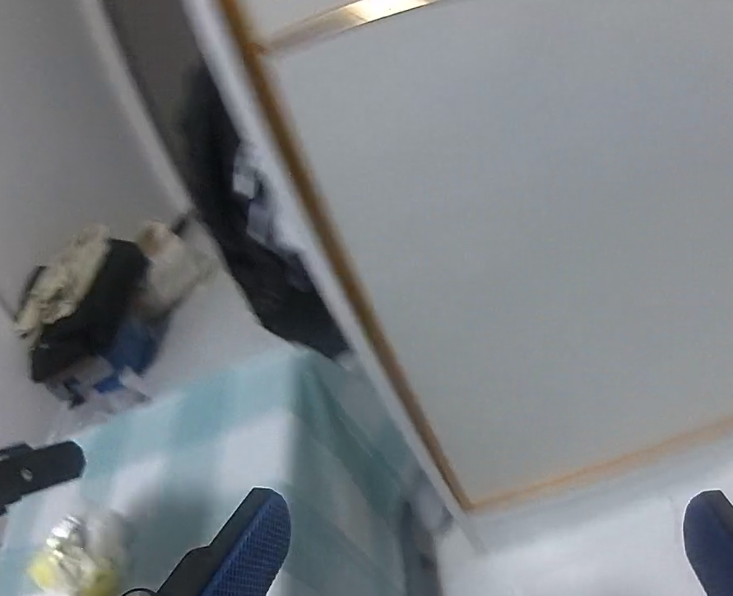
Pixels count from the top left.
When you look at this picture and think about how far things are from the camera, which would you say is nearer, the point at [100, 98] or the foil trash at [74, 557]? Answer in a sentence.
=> The closer one is the foil trash at [74, 557].
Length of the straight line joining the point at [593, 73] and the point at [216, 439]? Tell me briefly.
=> approx 423 millimeters
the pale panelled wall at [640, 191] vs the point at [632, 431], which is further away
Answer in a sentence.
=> That would be the point at [632, 431].
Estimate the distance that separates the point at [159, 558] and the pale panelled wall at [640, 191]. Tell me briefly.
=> Just about 489 millimeters.
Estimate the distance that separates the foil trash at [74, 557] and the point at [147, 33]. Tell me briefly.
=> Somewhere around 2600 millimeters.
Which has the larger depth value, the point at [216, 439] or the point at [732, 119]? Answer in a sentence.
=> The point at [216, 439] lies farther out.
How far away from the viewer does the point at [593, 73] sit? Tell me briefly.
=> 310 millimeters from the camera.
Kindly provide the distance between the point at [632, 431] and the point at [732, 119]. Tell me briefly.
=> Somewhere around 375 millimeters.
